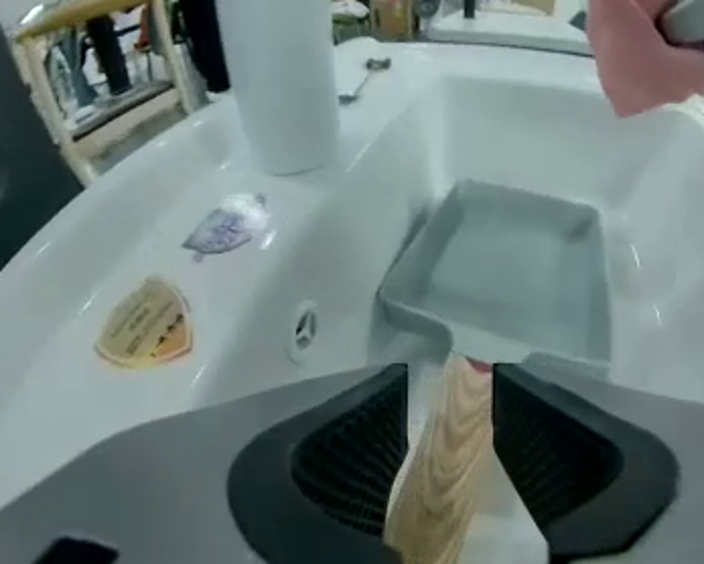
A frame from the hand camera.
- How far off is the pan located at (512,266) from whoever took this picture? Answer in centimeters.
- 25.4 centimeters
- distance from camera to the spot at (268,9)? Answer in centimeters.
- 10.1 centimeters
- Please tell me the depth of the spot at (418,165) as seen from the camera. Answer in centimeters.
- 26.4 centimeters
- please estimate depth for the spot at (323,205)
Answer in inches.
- 5.9 inches
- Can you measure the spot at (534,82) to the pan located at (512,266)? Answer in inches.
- 7.7 inches
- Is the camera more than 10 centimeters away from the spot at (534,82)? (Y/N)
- Y
